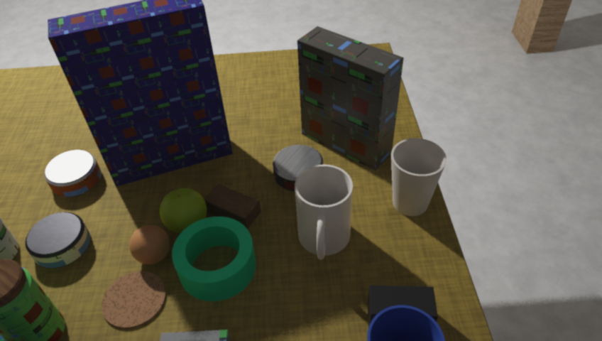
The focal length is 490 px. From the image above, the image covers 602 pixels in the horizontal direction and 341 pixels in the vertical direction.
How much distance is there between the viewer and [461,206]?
5.384 ft

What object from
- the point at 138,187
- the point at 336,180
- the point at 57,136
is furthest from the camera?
the point at 57,136

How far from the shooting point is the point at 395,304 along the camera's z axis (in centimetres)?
61.6

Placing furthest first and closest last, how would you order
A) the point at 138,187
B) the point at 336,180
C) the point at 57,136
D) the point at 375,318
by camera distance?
the point at 57,136, the point at 138,187, the point at 336,180, the point at 375,318

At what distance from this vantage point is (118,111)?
75.0 centimetres

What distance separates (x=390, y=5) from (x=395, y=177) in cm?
210.5

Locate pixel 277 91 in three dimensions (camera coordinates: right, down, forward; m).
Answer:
(-0.047, -0.161, 1.016)

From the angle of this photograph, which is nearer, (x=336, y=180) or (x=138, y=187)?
(x=336, y=180)

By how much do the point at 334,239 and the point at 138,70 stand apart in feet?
1.227

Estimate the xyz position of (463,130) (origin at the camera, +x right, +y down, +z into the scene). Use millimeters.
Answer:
(625, -154, 1903)

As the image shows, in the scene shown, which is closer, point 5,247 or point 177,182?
point 5,247

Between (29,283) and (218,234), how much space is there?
0.820ft

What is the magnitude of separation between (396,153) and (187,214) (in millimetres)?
325

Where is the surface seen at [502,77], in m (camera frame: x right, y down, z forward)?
(0.868, -0.403, 2.131)

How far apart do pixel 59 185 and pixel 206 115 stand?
0.267m

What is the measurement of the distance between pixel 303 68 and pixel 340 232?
28.2 centimetres

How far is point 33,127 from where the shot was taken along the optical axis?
0.967 metres

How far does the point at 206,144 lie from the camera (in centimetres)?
85.4

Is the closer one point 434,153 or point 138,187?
point 434,153

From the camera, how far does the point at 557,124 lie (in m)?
1.904

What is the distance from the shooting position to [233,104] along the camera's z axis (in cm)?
99.2

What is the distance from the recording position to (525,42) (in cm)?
223.9

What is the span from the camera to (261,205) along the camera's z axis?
2.636ft
